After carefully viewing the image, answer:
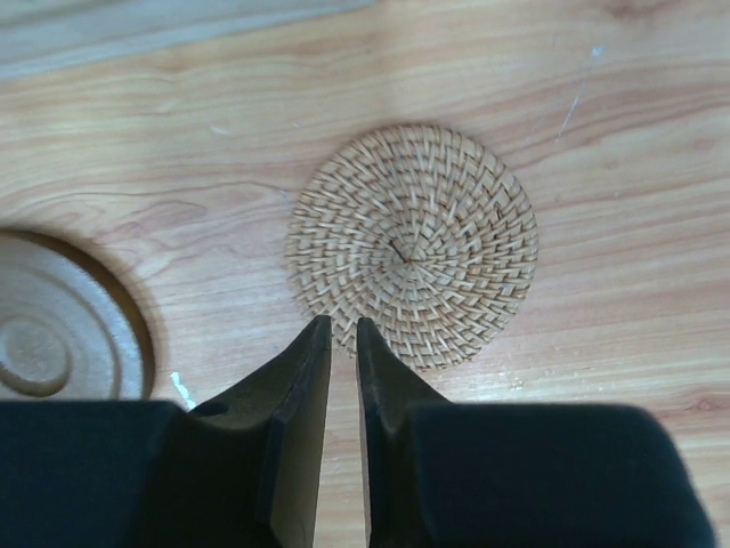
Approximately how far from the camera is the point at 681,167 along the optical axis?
163 mm

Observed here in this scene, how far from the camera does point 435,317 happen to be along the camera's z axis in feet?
0.592

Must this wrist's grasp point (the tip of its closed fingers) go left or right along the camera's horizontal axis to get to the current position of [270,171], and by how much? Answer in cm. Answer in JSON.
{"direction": "left", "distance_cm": 2.9}

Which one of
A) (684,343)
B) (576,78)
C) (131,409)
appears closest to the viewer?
(131,409)

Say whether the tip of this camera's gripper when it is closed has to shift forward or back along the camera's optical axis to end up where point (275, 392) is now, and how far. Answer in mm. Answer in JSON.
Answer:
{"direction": "back", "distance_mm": 65}

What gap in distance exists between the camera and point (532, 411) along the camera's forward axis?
1.34 inches

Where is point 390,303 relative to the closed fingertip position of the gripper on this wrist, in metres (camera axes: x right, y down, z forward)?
(0.018, -0.007, 0.030)

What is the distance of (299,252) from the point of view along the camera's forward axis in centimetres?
17.5

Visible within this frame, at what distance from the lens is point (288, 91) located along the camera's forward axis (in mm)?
164

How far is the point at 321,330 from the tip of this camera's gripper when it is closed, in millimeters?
20

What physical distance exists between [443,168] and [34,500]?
0.154m

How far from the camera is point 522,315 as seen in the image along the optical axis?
184 millimetres

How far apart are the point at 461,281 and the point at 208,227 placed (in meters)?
0.105

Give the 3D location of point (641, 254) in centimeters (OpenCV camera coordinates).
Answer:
(11.0, -0.7, 17.3)

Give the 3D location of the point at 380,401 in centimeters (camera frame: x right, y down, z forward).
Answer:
(0.3, 2.3, 8.0)

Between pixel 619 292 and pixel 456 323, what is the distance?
0.067 metres

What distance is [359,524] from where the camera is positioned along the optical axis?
220 millimetres

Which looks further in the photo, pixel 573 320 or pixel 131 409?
pixel 573 320

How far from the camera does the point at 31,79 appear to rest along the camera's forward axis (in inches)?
6.65

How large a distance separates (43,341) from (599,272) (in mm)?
237

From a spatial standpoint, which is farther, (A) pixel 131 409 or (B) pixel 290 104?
(B) pixel 290 104

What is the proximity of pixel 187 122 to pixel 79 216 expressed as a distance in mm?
63

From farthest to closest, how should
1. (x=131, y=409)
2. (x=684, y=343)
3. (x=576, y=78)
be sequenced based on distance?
(x=684, y=343), (x=576, y=78), (x=131, y=409)

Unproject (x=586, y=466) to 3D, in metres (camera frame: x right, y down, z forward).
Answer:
(0.016, 0.014, 0.031)

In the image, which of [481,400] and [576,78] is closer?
[576,78]

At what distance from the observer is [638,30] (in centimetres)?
15.1

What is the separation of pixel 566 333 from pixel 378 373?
0.401 feet
